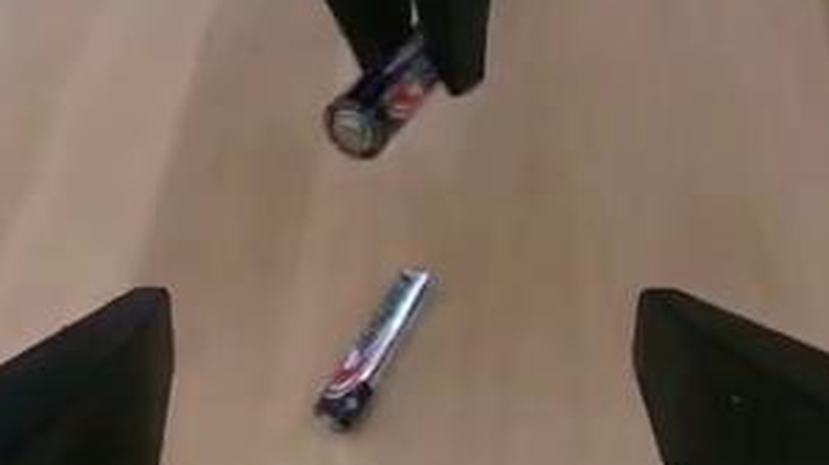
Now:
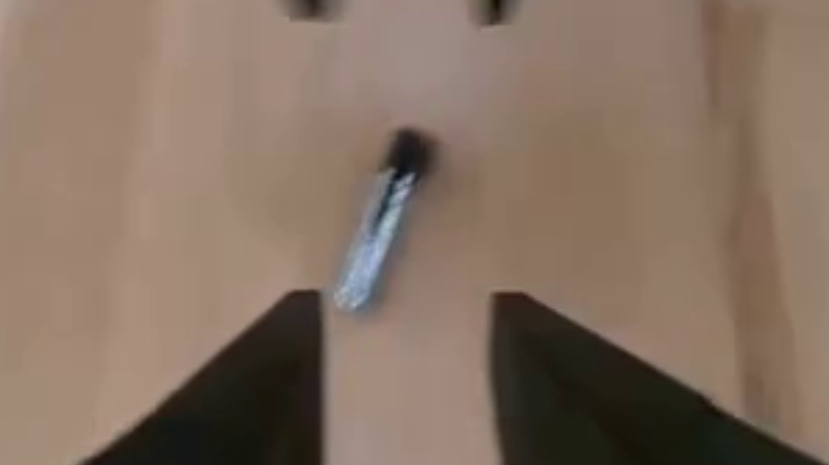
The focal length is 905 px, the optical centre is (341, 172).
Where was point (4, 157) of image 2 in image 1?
[183, 199]
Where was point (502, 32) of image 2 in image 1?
[657, 116]
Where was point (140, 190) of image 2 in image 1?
[312, 235]
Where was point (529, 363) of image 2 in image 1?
on the gripper
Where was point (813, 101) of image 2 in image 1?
out of view
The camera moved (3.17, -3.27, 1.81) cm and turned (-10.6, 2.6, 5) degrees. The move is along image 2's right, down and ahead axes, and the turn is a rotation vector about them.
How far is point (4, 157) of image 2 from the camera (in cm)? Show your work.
Same point in image 1: (183, 199)
Lens distortion: small
Without the rotation = (183, 199) rotated by (10.6, -2.6, -5) degrees = (134, 46)
Disparity in x = 134 - 4 = 130 px
Pixels from centre = 134 - 341 = -207 px
Depth = (focal length * move right - pixels from centre * move ahead) / disparity = (905 * 3.17 - (-207) * 1.81) / 130 = (2868.85 - (-374.67)) / 130 = 3243.52 / 130 = 25.0 cm
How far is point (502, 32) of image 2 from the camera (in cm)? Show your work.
Same point in image 1: (657, 116)
Lens distortion: small
Without the rotation = (657, 116) rotated by (10.6, -2.6, -5) degrees = (607, -80)
Disparity in y = -80 - 32 = -112 px
Pixels from centre = -80 - 172 = -252 px
Depth = (focal length * move down - pixels from centre * move ahead) / disparity = (905 * (-3.27) - (-252) * 1.81) / (-112) = (-2959.35 - (-456.12)) / (-112) = -2503.23 / (-112) = 22.4 cm
